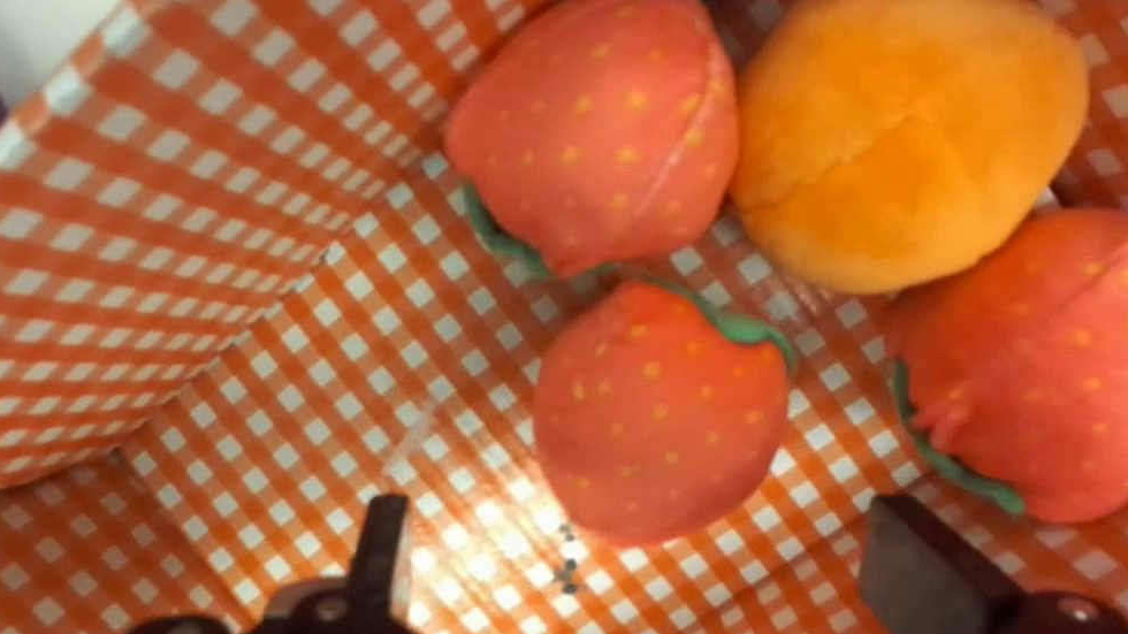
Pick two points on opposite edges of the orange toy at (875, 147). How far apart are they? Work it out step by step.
Physical size: about 5.4 cm
Endpoints: (739, 147), (1073, 147)
Size in the image = 1073 - 739 = 334 px
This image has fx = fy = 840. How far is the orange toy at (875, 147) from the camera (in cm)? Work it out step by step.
Depth = focal length * physical size / size in the image = 840 * 5.4 / 334 = 13.6 cm
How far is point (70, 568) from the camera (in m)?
0.20
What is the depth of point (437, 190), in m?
0.19
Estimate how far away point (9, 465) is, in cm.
18.3
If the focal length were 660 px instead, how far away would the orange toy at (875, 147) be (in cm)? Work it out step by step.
Depth = focal length * physical size / size in the image = 660 * 5.4 / 334 = 10.7 cm
